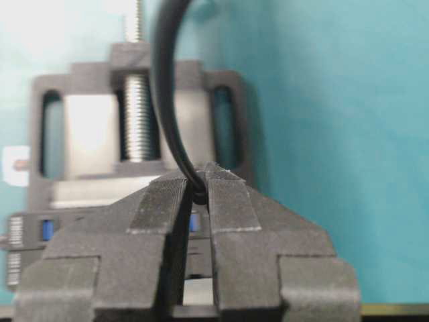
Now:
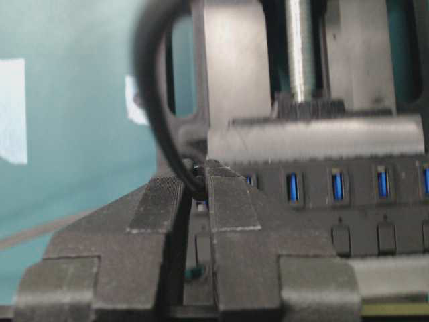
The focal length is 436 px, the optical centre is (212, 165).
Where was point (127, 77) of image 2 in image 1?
[9, 150]
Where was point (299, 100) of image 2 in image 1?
[134, 162]
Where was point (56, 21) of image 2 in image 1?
out of view
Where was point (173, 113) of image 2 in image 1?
[43, 176]
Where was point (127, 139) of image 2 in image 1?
[4, 199]
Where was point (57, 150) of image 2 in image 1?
out of view
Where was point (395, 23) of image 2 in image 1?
[225, 114]
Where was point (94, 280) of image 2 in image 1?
on the gripper
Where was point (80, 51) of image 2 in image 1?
out of view
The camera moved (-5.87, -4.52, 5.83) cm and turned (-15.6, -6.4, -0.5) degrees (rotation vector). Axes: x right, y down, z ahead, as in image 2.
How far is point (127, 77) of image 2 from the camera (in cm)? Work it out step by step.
Same point in image 1: (9, 150)
Lens distortion: small
Corrected for the turn = (9, 150) rotated by (15.6, 6.4, 0.5) degrees = (58, 29)
Shift in x = 58 - 127 = -69 px
Pixels from centre = 58 - 212 = -154 px
Depth = (focal length * move right - pixels from centre * move ahead) / shift = (436 * (-5.87) - (-154) * 5.83) / (-69) = (-2559.32 - (-897.82)) / (-69) = -1661.5 / (-69) = 24.1 cm
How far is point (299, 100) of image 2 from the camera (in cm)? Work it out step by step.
Same point in image 1: (134, 162)
Lens distortion: small
Corrected for the turn = (134, 162) rotated by (15.6, 6.4, 0.5) degrees = (182, 40)
Shift in x = 182 - 299 = -117 px
Pixels from centre = 182 - 212 = -30 px
Depth = (focal length * move right - pixels from centre * move ahead) / shift = (436 * (-5.87) - (-30) * 5.83) / (-117) = (-2559.32 - (-174.9)) / (-117) = -2384.42 / (-117) = 20.4 cm
